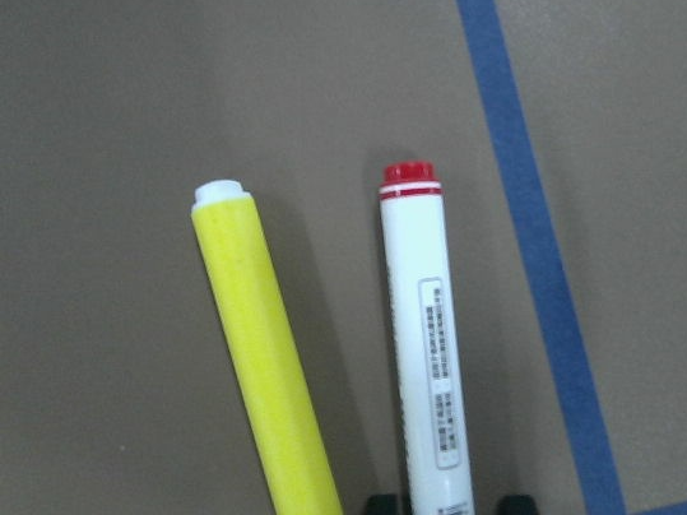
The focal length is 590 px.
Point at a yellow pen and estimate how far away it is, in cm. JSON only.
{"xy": [227, 227], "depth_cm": 14.5}
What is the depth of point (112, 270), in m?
0.158
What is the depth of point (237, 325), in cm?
14.4
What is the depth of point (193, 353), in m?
0.156
